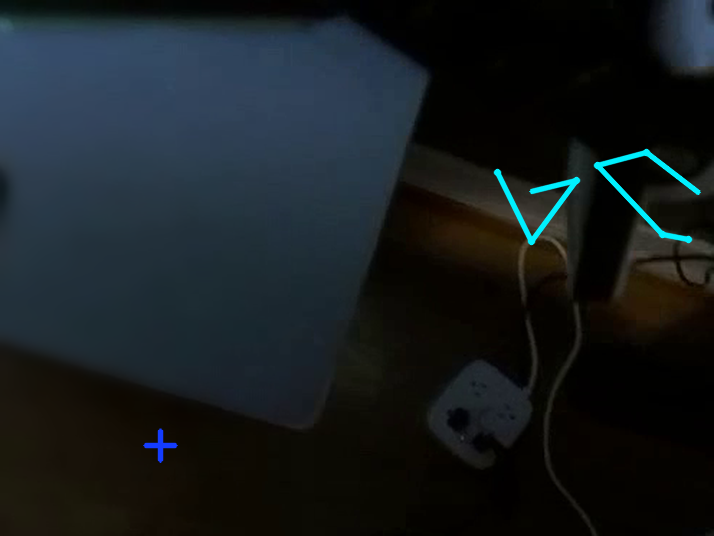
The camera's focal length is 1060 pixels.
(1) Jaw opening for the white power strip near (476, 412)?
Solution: Around 0.10 m across.
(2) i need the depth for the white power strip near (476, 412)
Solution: Looks like 1.23 m.
